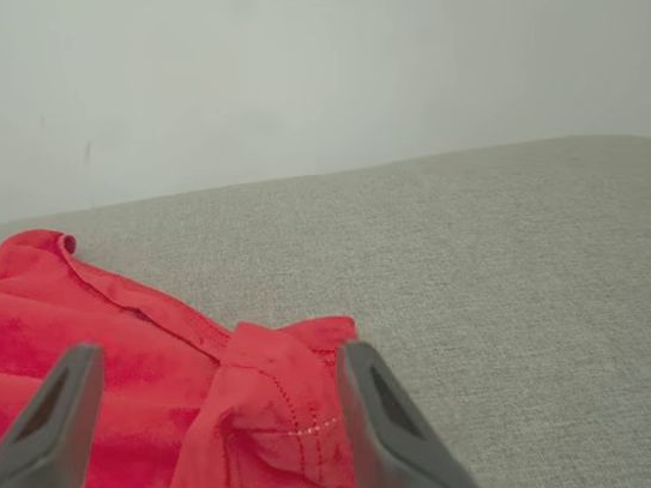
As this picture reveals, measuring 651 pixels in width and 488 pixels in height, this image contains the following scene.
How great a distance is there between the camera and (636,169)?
41.2cm

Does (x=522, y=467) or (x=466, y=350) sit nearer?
(x=522, y=467)

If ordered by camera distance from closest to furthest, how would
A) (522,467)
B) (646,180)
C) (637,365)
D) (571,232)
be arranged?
(522,467)
(637,365)
(571,232)
(646,180)

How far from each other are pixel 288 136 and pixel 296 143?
1.1 cm

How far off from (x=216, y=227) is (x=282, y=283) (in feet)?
0.29

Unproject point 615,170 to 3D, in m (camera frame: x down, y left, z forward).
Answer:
(-0.044, -0.183, 0.413)

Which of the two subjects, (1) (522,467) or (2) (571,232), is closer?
(1) (522,467)

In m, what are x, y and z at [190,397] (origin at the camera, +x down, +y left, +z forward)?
(0.056, 0.049, 0.205)

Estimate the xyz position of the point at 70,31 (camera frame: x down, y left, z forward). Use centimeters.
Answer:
(-18.9, 22.7, 52.7)

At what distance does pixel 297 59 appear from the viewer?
56.9 centimetres

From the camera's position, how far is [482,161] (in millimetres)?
443

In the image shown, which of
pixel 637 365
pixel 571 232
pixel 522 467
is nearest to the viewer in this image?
pixel 522 467

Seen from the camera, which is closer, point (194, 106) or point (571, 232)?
point (571, 232)

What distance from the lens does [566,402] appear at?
0.22 meters

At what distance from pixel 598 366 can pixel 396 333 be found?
0.256 ft

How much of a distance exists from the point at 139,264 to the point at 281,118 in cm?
30.1

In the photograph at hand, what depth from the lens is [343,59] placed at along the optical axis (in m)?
0.57

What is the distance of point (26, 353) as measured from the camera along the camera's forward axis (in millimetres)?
236

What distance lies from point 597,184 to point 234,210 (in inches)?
8.82

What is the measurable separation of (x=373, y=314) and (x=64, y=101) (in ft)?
1.39

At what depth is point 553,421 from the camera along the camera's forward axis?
0.21 meters

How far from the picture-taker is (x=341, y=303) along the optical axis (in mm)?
277

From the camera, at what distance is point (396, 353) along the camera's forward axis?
245 mm
